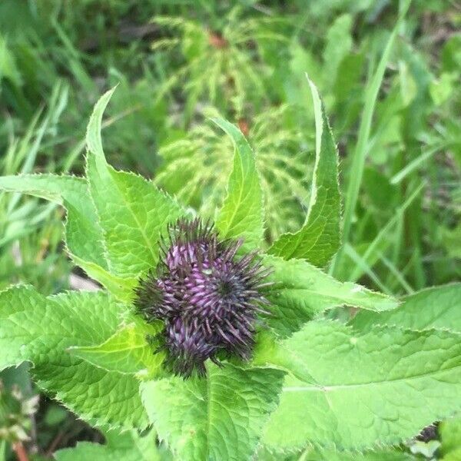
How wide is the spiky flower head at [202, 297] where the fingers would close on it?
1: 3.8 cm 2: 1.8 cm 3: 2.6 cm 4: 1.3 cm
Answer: 1
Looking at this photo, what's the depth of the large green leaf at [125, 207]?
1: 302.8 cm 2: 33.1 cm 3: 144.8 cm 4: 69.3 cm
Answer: 2
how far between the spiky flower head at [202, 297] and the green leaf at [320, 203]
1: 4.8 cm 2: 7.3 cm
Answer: 1
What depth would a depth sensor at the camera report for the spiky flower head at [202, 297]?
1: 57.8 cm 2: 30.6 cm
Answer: 2
